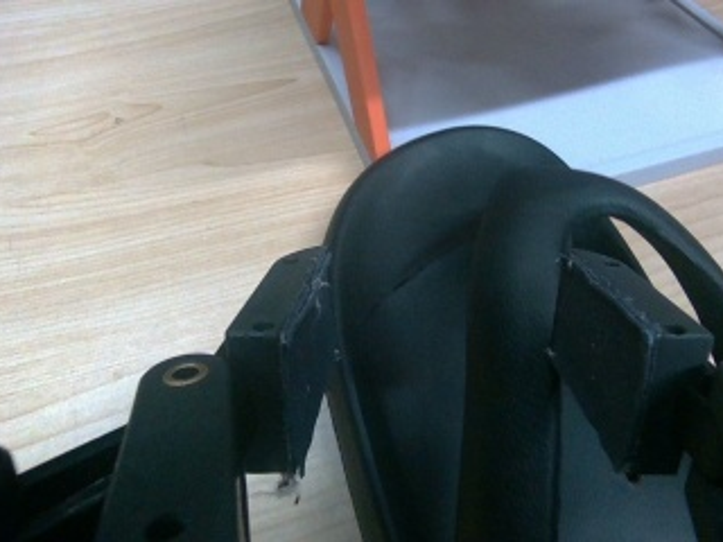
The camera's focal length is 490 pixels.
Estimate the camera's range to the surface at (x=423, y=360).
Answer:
17.0 cm.
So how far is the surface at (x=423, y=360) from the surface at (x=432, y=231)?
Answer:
5.2 cm.
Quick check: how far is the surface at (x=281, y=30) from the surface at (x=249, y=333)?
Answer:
28.4 cm.
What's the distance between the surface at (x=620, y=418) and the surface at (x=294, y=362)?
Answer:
5.3 cm.
